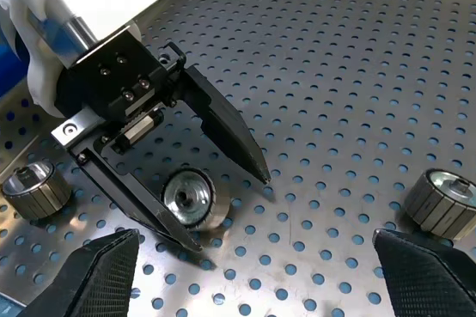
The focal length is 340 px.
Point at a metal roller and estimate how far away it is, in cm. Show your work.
Position in the image: (445, 203)
Endpoints: (418, 180), (473, 228)
Size in the image = √((473 − 418)² + (228 − 180)²) = 73 px
Physical size ≈ 3.7 cm
Distance = focal length × physical size ÷ size in the image = 340 × 3.7 ÷ 73 = 17.2 cm
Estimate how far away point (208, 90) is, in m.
0.190
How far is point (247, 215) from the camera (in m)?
0.213
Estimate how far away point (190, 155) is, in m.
0.245
